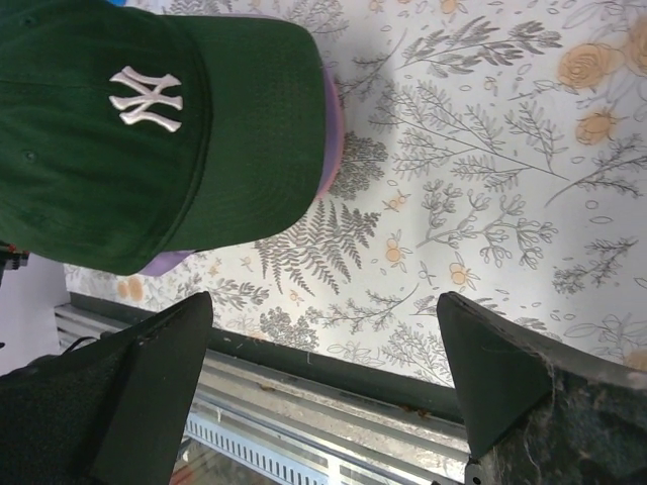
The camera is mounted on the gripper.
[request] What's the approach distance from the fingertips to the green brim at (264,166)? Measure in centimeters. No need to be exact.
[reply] 11 cm
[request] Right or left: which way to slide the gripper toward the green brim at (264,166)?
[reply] left
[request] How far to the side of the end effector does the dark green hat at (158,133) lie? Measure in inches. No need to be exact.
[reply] 4 in to the left
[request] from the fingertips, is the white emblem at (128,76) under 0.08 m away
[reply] nope
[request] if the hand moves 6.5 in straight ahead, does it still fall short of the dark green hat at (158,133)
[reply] nope
